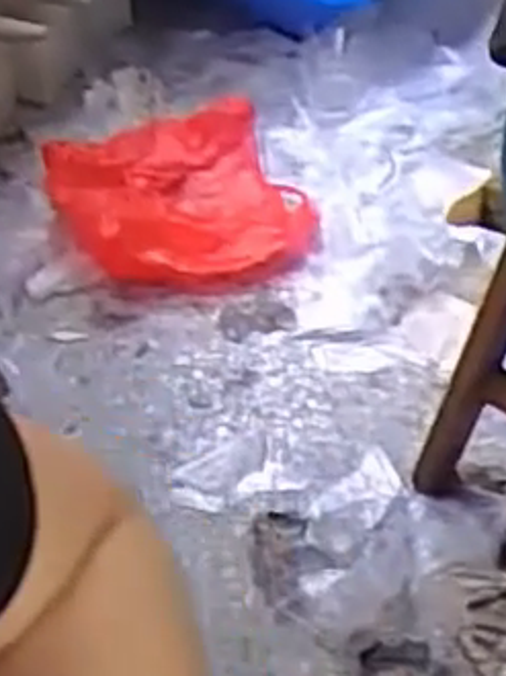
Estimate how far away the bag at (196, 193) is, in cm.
153.6
